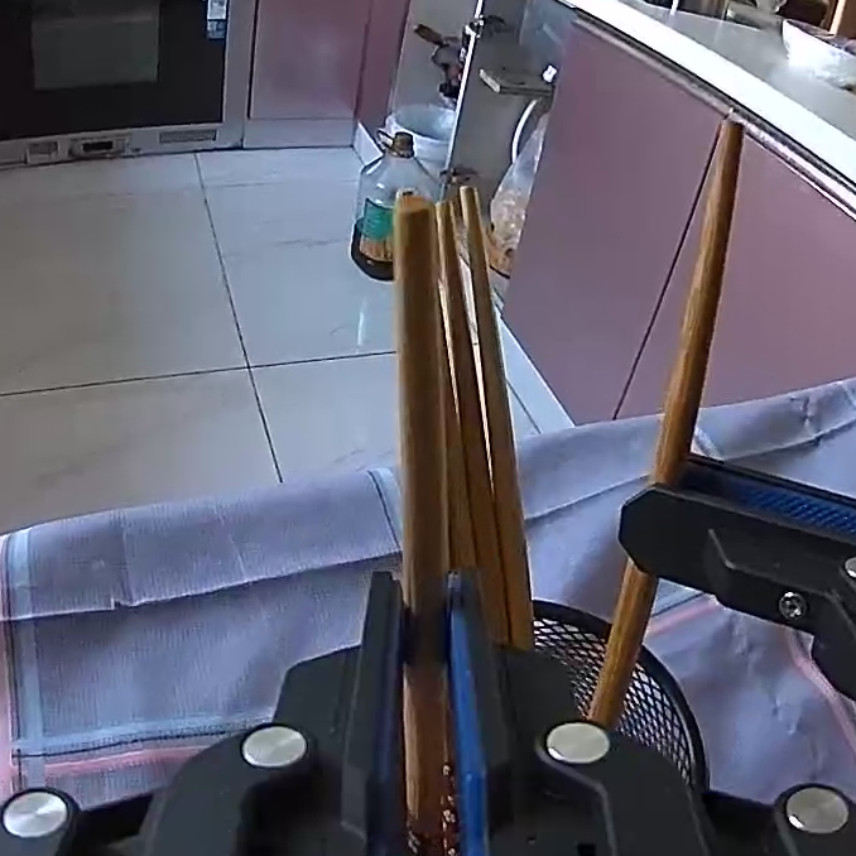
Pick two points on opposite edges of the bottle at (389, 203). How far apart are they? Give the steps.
True size ≈ 28.0 cm
Opposite edges: (355, 261), (416, 159)
Size in the image = √((416 − 355)² + (261 − 159)²) = 119 px
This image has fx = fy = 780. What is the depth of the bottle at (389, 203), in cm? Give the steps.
Depth = focal length × true size ÷ size in the image = 780 × 28.0 ÷ 119 = 183.5 cm
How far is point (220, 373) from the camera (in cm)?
150.8
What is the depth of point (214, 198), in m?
2.02
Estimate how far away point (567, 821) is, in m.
0.07
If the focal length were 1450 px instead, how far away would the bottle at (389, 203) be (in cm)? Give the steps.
Depth = focal length × true size ÷ size in the image = 1450 × 28.0 ÷ 119 = 341.2 cm
